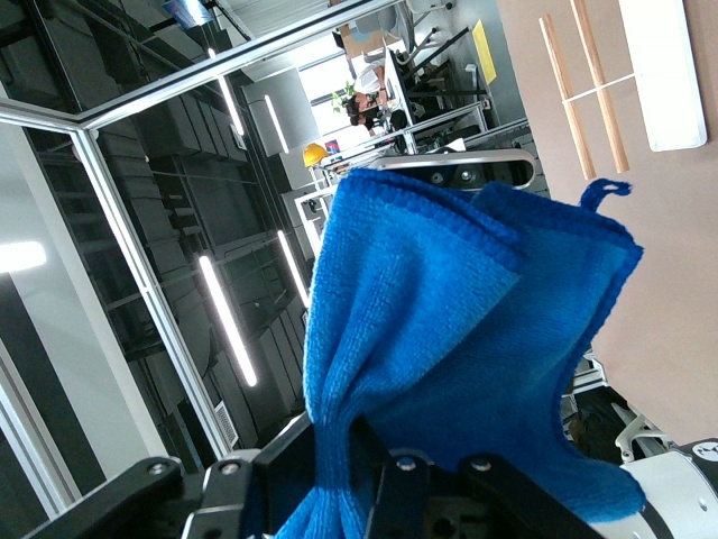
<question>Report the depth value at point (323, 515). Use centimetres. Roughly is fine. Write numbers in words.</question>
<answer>Thirteen centimetres.</answer>
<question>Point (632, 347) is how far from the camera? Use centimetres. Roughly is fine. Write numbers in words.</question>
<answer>Ninety-eight centimetres.</answer>
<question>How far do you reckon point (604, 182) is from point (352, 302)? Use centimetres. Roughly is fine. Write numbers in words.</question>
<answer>Eleven centimetres.</answer>
